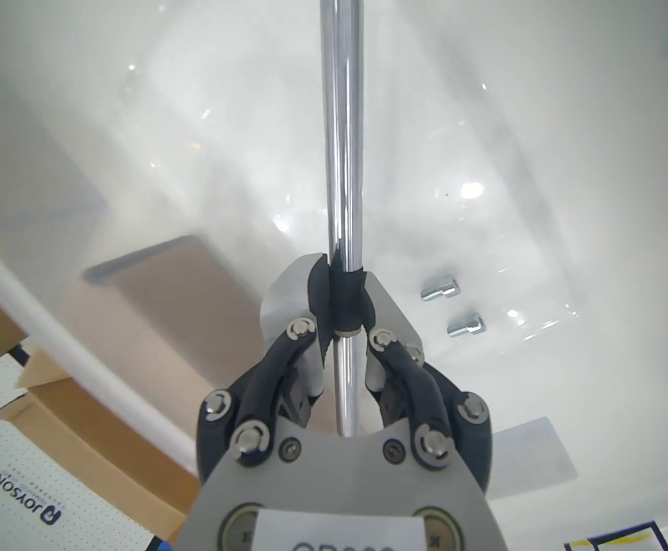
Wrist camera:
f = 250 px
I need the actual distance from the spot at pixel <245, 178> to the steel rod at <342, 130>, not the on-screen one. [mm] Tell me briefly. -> Around 77 millimeters, point to point.
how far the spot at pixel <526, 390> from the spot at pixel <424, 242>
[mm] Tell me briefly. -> Around 147 millimeters, point to point.
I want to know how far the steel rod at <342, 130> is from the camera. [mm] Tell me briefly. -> Roughly 97 millimeters.
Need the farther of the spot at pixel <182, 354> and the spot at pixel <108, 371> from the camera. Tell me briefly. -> Farther: the spot at pixel <182, 354>
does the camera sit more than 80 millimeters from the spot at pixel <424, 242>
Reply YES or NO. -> YES
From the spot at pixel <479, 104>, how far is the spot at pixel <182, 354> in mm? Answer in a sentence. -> The distance is about 191 millimeters.
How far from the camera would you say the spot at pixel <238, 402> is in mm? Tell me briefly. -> Looks like 76 millimeters.
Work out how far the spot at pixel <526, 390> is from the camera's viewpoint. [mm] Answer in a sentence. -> The spot at pixel <526, 390> sits about 183 millimeters away.
